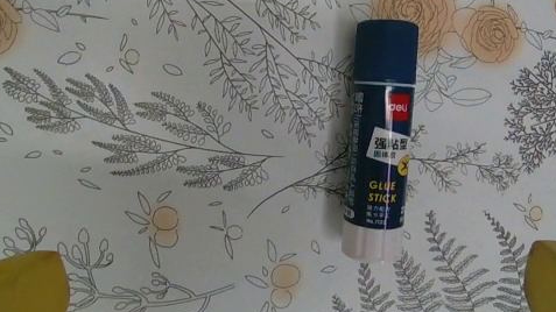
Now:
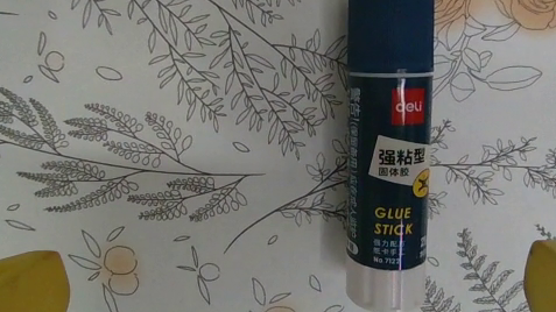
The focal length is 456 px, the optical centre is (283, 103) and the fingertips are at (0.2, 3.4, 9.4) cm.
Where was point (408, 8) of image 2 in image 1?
[400, 37]
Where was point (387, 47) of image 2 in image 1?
[384, 63]
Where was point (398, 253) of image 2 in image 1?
[384, 216]
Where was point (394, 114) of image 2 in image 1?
[387, 112]
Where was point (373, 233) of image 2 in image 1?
[367, 200]
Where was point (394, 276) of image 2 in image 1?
[381, 234]
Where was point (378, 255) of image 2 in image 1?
[369, 217]
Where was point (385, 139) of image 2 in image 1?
[379, 129]
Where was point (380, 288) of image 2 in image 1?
[370, 243]
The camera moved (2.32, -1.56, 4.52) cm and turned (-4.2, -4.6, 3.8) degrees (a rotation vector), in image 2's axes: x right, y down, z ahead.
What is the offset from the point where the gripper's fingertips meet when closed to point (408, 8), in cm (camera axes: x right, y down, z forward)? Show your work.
Match in image 1: (400, 37)
Lens distortion: small
With the camera's turn undone = (400, 37) rotated by (4.2, 4.6, -3.8) degrees = (436, -9)
Parallax in x = 436 - 408 = 28 px
Pixels from centre = 436 - 283 = 153 px
Depth = (focal length * move right - pixels from centre * move ahead) / parallax = (456 * 2.32 - 153 * 4.52) / 28 = (1057.92 - 691.56) / 28 = 366.36 / 28 = 13.1 cm
Right of the camera = (x - centre x) * depth / focal length = (408 - 283) * 13.1 / 456 = 3.6 cm
Down from the camera = (y - centre y) * depth / focal length = (8 - 103) * 13.1 / 456 = -2.7 cm
From the fingertips = (right, down, depth) - fingertips = (3.6, -2.7, 13.1) - (0.2, 3.4, 9.4) = (3.4, -6.1, 3.7) cm
If I closed now, would that point be between the fingertips? no
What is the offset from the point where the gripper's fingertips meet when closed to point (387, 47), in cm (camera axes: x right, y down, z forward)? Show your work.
Match in image 1: (384, 63)
Lens distortion: small
With the camera's turn undone = (384, 63) rotated by (4.2, 4.6, -3.8) degrees = (420, 20)
Parallax in x = 420 - 387 = 33 px
Pixels from centre = 420 - 283 = 137 px
Depth = (focal length * move right - pixels from centre * move ahead) / parallax = (456 * 2.32 - 137 * 4.52) / 33 = (1057.92 - 619.24) / 33 = 438.68 / 33 = 13.3 cm
Right of the camera = (x - centre x) * depth / focal length = (387 - 283) * 13.3 / 456 = 3.0 cm
Down from the camera = (y - centre y) * depth / focal length = (47 - 103) * 13.3 / 456 = -1.6 cm
From the fingertips = (right, down, depth) - fingertips = (3.0, -1.6, 13.3) - (0.2, 3.4, 9.4) = (2.8, -5.0, 3.9) cm
If I closed now, would that point be between the fingertips? no
